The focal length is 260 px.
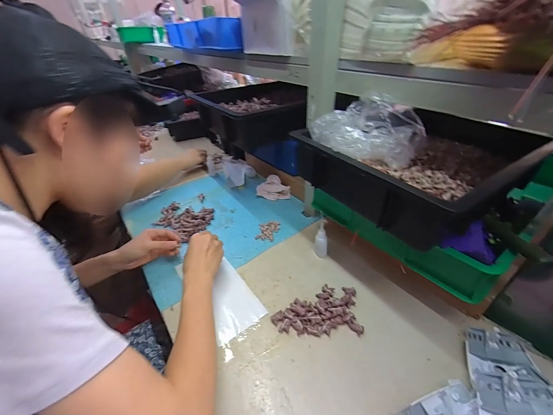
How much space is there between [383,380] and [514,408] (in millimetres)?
143

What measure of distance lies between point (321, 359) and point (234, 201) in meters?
0.48

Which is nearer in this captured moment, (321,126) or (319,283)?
(321,126)

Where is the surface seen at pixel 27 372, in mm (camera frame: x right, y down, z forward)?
(-197, 130, 204)

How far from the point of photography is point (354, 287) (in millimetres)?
492

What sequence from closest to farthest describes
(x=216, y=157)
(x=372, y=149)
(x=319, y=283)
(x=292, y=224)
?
(x=372, y=149) → (x=319, y=283) → (x=292, y=224) → (x=216, y=157)

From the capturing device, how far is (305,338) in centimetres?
42.3

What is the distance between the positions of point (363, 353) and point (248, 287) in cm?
22.9

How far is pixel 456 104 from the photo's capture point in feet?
1.22

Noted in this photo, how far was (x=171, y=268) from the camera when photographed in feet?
1.81

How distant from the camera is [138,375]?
9.64 inches

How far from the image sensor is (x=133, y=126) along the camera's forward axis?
1.279ft

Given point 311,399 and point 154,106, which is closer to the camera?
point 311,399

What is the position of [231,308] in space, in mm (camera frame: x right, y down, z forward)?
(-80, 180, 461)

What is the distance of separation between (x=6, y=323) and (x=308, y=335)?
0.37 m

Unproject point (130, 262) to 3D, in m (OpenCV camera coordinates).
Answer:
(-0.300, 0.113, 0.530)

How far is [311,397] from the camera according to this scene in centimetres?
35.7

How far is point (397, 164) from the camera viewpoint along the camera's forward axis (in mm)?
440

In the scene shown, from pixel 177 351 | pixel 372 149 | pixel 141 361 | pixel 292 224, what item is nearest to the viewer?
pixel 141 361

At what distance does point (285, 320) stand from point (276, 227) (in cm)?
25.0

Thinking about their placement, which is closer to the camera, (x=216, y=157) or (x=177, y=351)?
(x=177, y=351)

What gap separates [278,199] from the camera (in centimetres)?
76.2

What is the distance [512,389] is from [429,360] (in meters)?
0.10
